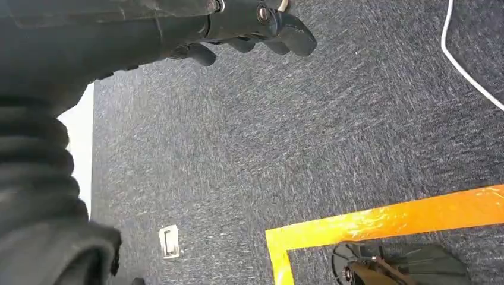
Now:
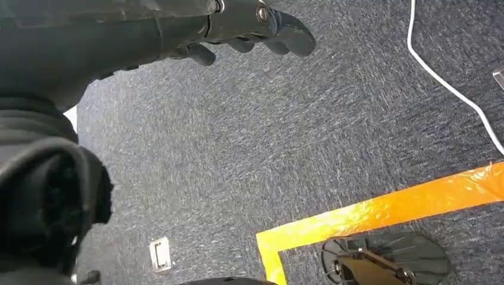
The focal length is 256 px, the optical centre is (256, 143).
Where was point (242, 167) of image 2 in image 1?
[255, 162]
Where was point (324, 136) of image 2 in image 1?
[342, 137]
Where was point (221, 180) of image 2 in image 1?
[232, 174]
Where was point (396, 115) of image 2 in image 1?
[422, 119]
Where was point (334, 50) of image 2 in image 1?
[358, 46]
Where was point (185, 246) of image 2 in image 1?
[193, 236]
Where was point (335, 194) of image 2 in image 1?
[350, 197]
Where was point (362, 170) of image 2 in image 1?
[381, 174]
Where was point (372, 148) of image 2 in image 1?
[394, 153]
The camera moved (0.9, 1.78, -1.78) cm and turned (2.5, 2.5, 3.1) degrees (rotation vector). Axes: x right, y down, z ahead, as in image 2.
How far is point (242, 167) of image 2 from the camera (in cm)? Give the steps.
In image 1: (255, 162)
Lens distortion: small
With the camera's turn undone = (255, 162) rotated by (-2.5, -2.5, -3.1) degrees = (245, 174)
Parallax in y = 174 - 167 = 7 px, too small to triangulate
Depth by eye: about 76.6 cm
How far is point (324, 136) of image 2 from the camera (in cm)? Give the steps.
In image 1: (342, 137)
Lens distortion: small
With the camera's turn undone = (342, 137) rotated by (-2.5, -2.5, -3.1) degrees = (330, 144)
Parallax in y = 144 - 136 = 8 px, too small to triangulate
Depth by eye: about 63.1 cm
